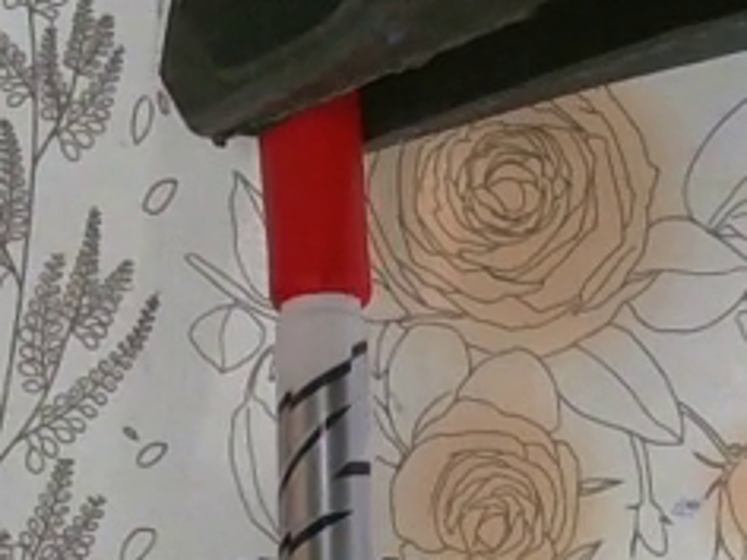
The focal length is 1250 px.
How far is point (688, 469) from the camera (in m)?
0.170
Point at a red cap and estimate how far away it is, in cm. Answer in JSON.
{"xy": [311, 156], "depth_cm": 13.3}
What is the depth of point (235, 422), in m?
0.168
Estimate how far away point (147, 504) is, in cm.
17.0
